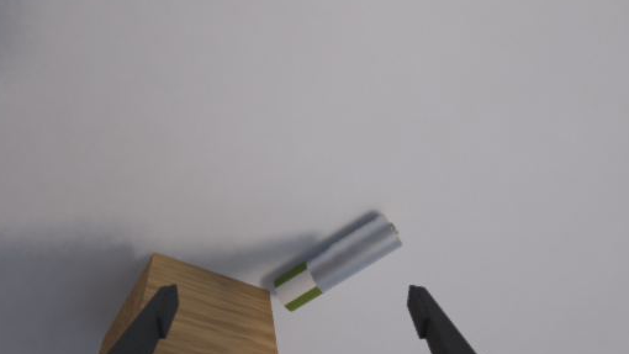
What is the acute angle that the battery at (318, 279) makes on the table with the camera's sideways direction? 31 degrees
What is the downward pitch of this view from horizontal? 58 degrees
